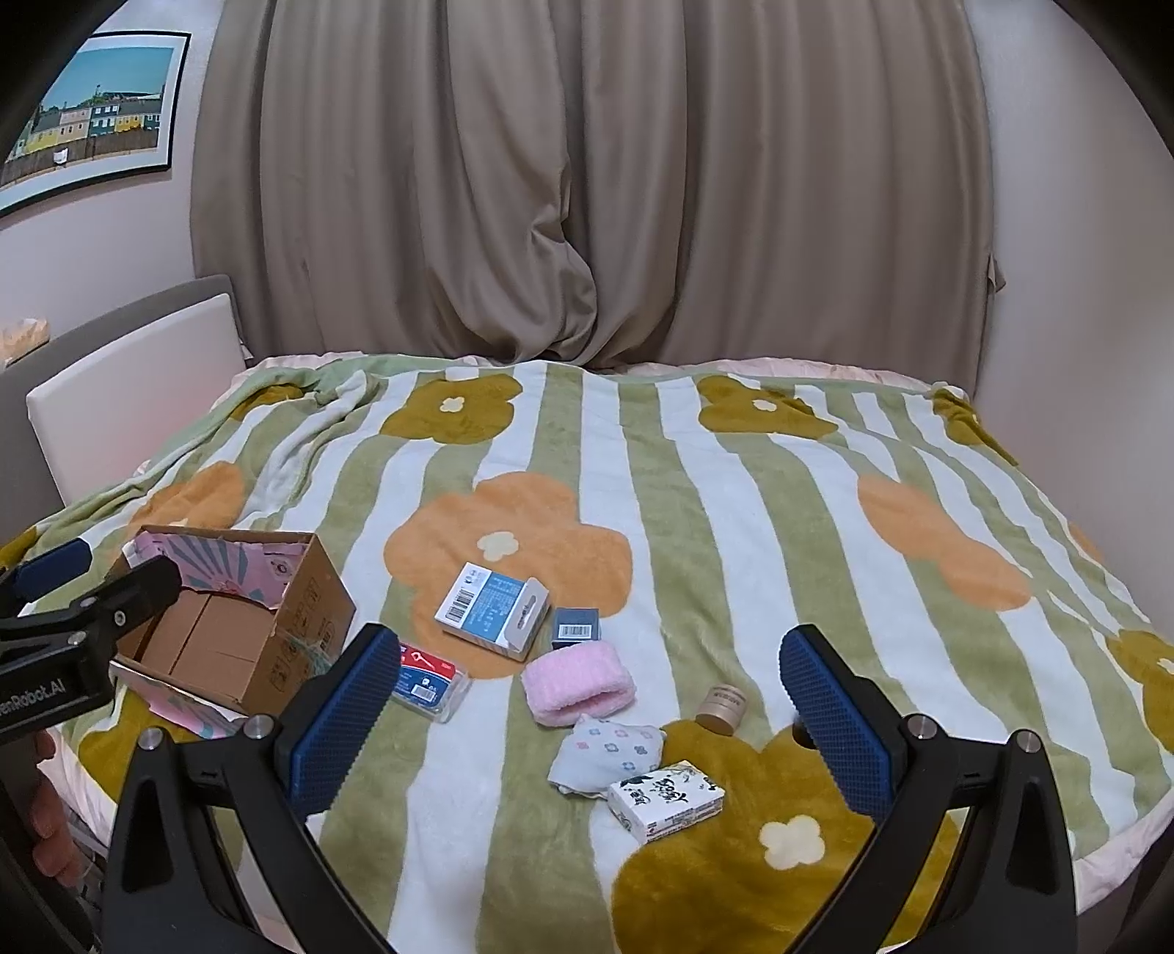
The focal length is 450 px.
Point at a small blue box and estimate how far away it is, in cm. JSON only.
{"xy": [577, 626], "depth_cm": 36.2}
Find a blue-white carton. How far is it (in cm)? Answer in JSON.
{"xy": [494, 611], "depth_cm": 37.8}
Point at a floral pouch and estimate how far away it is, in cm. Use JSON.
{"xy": [606, 749], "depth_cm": 26.5}
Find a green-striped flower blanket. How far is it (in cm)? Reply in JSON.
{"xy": [734, 514], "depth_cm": 46.8}
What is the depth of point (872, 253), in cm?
81.6
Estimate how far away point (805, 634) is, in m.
0.098
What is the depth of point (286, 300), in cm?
96.4
